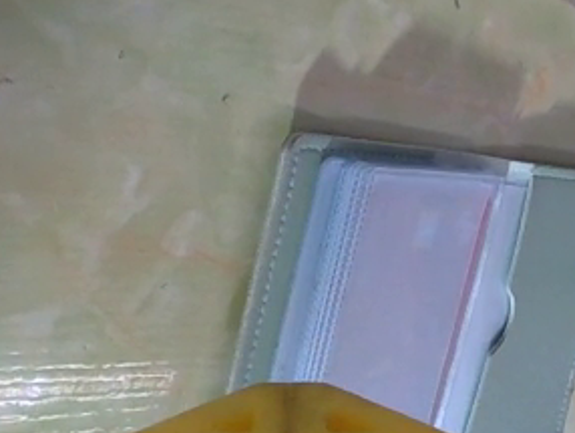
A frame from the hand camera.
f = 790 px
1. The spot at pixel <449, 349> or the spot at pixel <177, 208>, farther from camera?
The spot at pixel <449, 349>.
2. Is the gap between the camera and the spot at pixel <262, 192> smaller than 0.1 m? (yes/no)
No.
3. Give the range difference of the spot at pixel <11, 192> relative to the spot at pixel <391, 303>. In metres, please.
-0.060 m.
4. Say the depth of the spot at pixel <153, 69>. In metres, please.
0.169 m.
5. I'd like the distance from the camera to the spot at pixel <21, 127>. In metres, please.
0.156 m.
